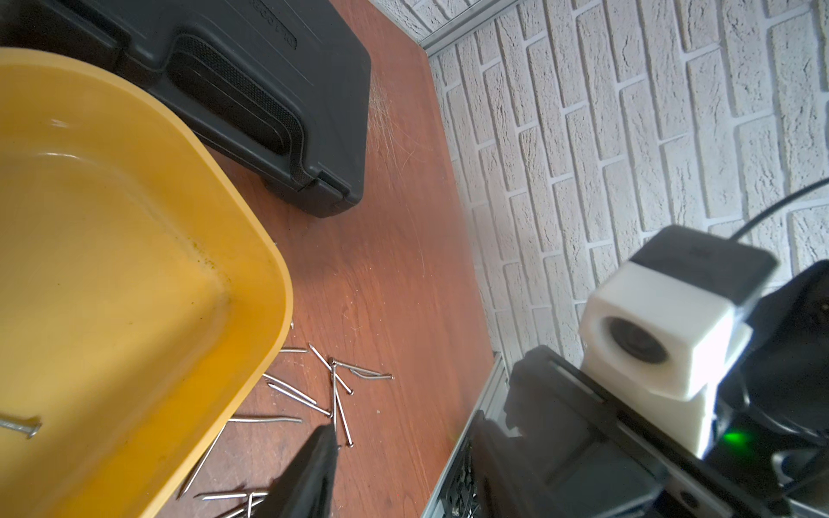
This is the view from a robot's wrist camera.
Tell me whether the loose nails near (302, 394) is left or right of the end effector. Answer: left
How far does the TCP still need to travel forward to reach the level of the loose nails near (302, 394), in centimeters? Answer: 12.3
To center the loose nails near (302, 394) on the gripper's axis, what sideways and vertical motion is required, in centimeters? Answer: left: 9.5, then down: 12.5
